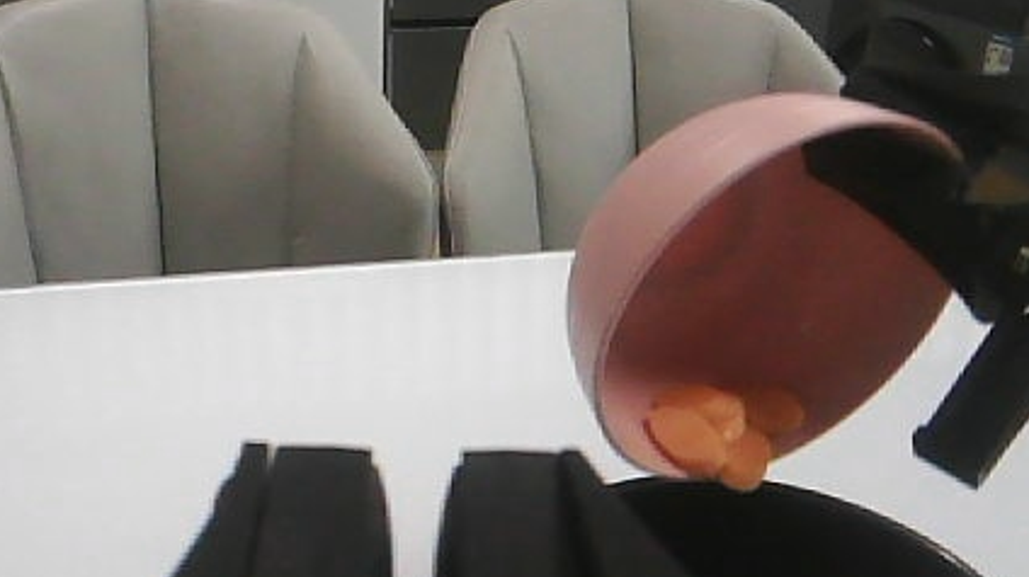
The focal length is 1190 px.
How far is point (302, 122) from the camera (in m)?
1.127
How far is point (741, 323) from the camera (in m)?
0.395
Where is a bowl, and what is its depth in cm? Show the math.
Location: (729, 272)
Endpoints: (572, 272), (945, 299)
Span in the image = √((945 − 572)² + (299 − 272)²) = 374 px
Actual span ≈ 11.8 cm
Depth = focal length × actual span ÷ span in the image = 1190 × 11.8 ÷ 374 = 37.5 cm
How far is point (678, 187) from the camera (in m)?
0.324
